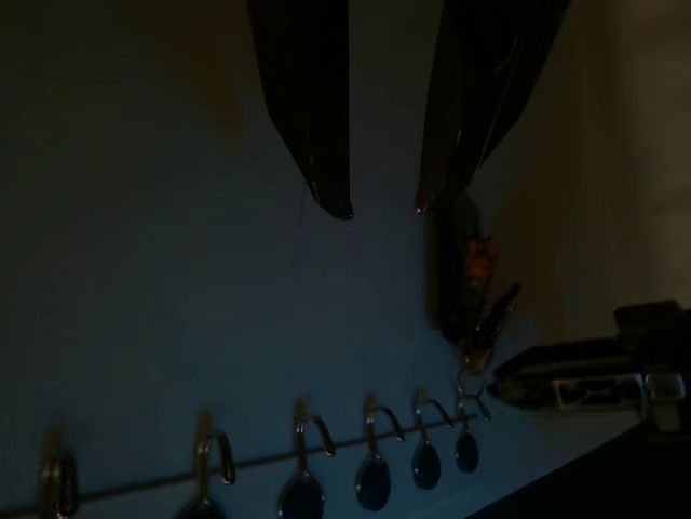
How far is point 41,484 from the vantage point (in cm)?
9.8

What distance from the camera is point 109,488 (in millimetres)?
107

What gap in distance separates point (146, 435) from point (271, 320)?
50mm

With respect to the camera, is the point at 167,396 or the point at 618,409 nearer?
the point at 167,396

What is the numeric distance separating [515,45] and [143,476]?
129 mm

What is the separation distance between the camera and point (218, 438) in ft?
0.420

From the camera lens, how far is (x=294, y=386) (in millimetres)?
149

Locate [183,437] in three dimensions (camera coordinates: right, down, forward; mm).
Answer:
(-47, 49, 121)

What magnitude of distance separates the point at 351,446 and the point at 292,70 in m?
0.139

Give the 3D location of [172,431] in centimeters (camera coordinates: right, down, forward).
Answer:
(-4.9, 4.6, 12.0)

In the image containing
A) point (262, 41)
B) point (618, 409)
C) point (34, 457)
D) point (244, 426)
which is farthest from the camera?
point (618, 409)

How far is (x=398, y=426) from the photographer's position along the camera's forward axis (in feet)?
0.607

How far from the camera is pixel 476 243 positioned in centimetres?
20.0

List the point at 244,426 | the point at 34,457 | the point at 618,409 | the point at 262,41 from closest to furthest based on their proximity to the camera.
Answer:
the point at 262,41 < the point at 34,457 < the point at 244,426 < the point at 618,409

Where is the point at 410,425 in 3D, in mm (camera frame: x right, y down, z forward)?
(29, 71, 191)

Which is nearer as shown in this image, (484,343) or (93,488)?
(93,488)

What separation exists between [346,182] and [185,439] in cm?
8.8

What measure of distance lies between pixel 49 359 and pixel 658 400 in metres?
0.219

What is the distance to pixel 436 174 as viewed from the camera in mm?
89

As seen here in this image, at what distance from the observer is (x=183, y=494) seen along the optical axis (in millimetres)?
119

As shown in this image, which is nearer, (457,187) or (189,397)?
(457,187)

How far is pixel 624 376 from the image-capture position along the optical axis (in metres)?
0.184
